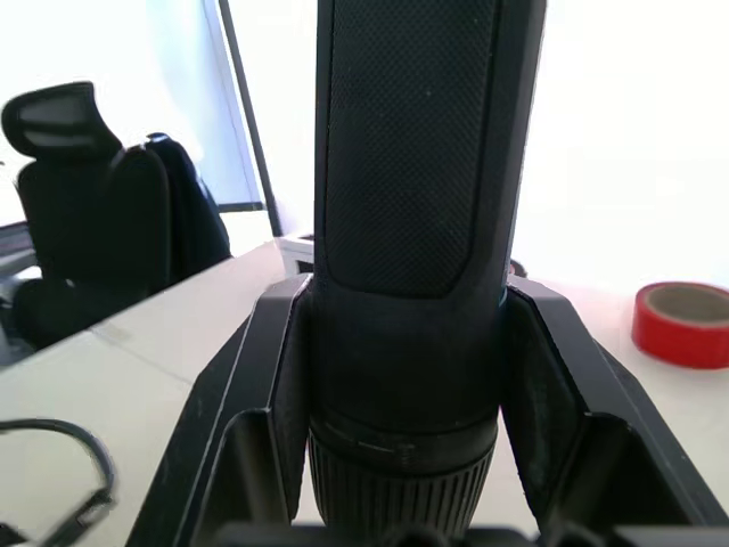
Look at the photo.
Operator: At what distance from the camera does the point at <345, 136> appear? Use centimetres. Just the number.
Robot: 6.7
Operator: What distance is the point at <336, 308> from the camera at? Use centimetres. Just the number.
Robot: 7.5
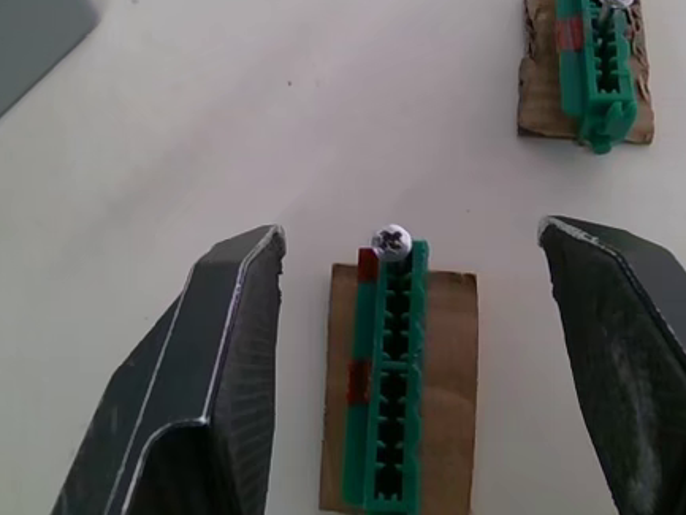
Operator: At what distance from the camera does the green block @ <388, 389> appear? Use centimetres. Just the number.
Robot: 10.4
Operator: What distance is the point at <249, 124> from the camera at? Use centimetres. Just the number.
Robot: 13.7
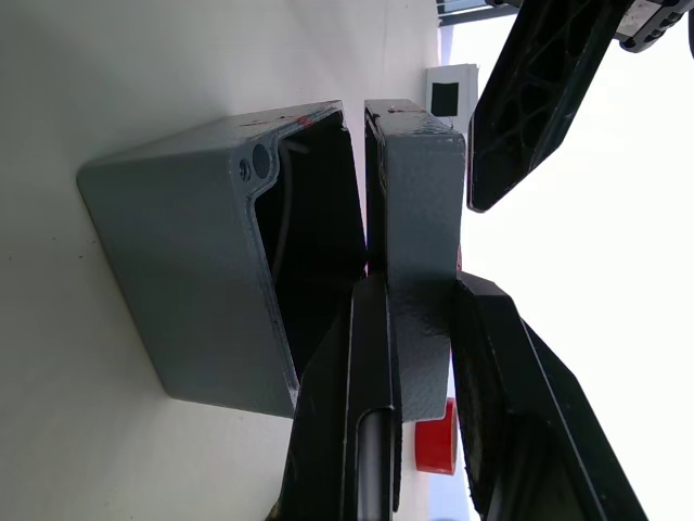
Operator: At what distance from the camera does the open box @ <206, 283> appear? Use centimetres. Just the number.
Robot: 10.0
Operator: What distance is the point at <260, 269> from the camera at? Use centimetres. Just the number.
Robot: 9.4
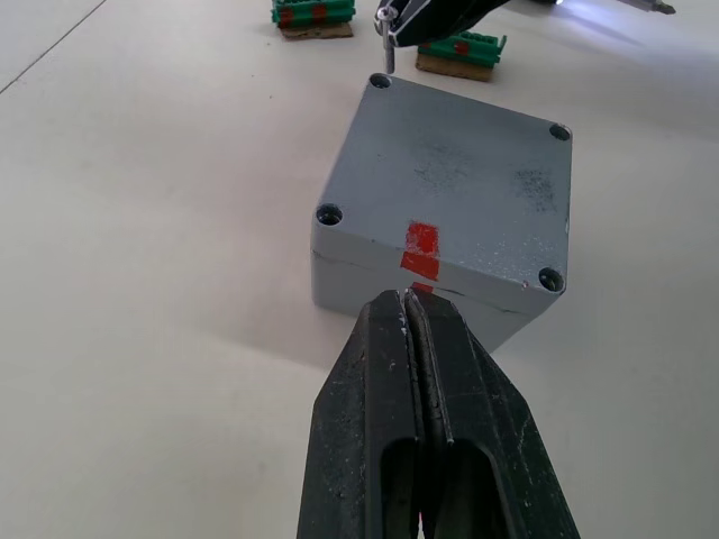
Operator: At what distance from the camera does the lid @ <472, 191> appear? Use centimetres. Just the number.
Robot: 13.5
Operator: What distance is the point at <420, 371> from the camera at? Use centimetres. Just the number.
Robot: 6.9
